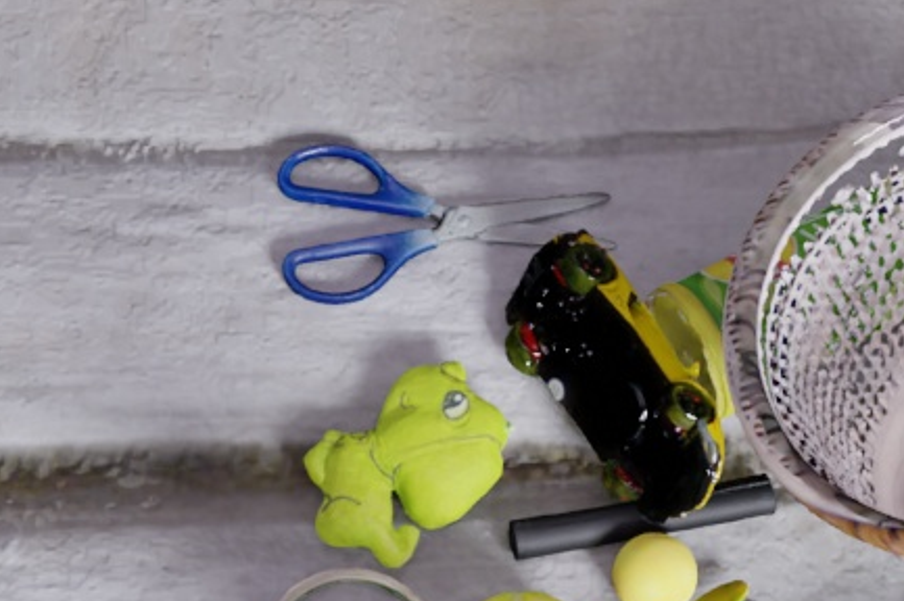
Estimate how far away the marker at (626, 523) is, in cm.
92.7
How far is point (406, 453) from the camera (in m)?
0.896
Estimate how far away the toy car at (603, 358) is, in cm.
91.2
